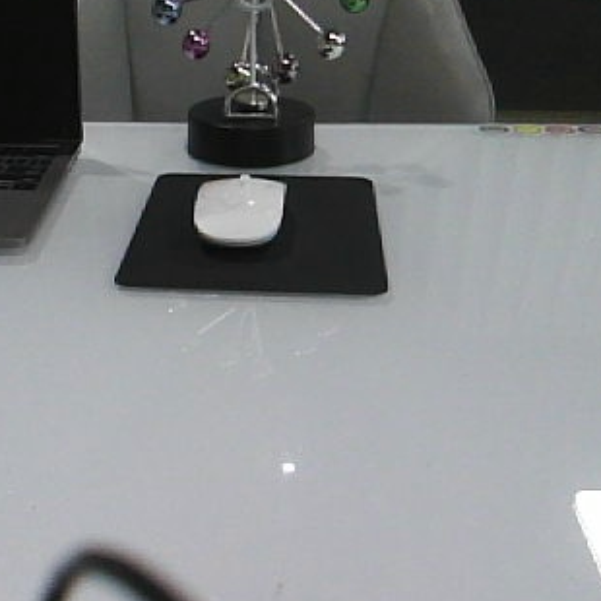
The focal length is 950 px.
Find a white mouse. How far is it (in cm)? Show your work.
Location: (239, 210)
Edges: (194, 210), (282, 210)
Size in pixels = 282 − 194 = 88 px
Physical size ≈ 5.6 cm
Depth = focal length × physical size ÷ size in pixels = 950 × 5.6 ÷ 88 = 60.5 cm
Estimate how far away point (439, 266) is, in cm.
59.1
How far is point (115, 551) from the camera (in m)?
0.368
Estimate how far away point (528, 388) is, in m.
0.467
